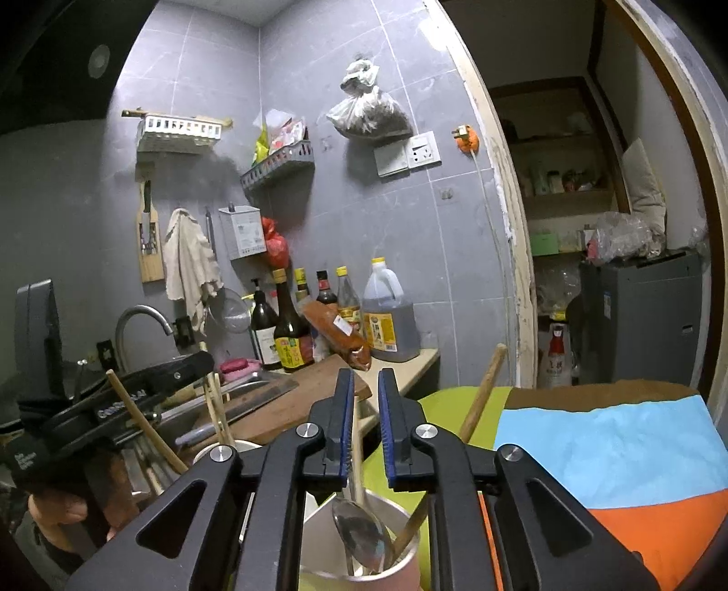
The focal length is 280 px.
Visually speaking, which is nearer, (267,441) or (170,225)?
(267,441)

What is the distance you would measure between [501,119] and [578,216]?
83.7cm

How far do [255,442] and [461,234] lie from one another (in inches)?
23.34

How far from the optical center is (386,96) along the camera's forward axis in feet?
1.843

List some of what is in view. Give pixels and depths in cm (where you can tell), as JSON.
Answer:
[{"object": "thin stick", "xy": [358, 450]}, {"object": "pink-rimmed cup", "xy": [404, 570]}, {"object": "wooden-handled utensil", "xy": [480, 400], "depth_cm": 8.6}]

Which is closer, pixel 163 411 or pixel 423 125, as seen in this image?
pixel 163 411

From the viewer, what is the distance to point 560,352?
1259mm

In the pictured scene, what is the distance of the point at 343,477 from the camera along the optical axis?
6.7 cm

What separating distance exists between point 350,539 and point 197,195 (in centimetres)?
89.0

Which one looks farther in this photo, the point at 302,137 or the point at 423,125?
the point at 302,137

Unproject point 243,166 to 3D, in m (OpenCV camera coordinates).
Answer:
(-0.411, -0.481, 0.830)

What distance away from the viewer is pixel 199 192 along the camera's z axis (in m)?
0.701

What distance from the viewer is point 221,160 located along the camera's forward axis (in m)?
0.758

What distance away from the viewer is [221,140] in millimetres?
751

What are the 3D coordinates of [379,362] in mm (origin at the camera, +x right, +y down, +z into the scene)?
(46, 144, 684)

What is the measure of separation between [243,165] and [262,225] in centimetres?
25.3

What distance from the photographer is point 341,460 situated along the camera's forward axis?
0.236ft

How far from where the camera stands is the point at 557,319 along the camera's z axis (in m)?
1.436
